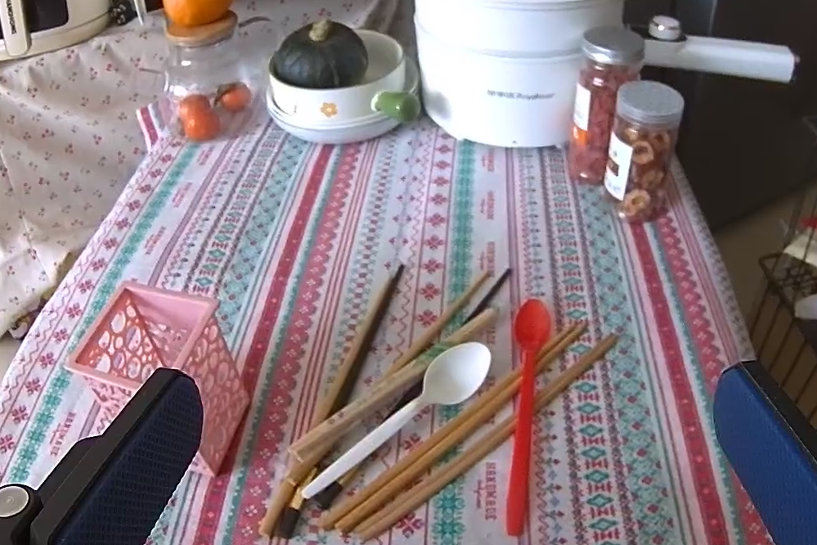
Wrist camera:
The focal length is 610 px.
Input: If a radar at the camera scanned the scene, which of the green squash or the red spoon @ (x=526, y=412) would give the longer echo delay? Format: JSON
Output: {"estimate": "the green squash"}
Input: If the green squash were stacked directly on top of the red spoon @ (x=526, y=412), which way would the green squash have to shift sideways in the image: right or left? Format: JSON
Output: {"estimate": "right"}
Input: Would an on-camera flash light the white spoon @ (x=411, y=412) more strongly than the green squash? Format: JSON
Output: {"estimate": "yes"}
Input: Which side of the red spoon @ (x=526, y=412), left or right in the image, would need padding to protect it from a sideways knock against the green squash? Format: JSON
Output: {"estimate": "left"}
